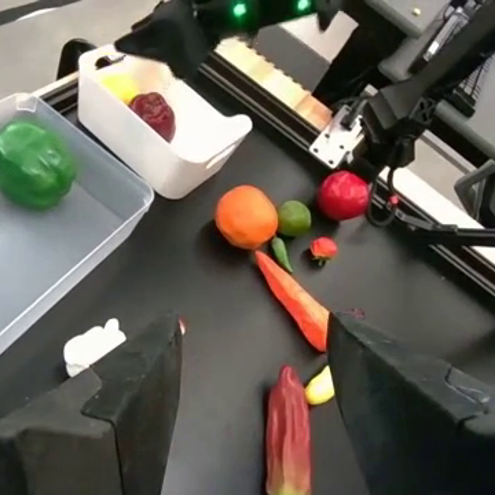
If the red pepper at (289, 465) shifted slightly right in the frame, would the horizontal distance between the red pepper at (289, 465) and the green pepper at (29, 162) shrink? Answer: No.
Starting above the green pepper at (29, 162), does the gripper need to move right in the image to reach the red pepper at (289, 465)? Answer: Yes.
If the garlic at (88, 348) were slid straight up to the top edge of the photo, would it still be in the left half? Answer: Yes.
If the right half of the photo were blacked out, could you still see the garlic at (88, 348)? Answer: Yes.
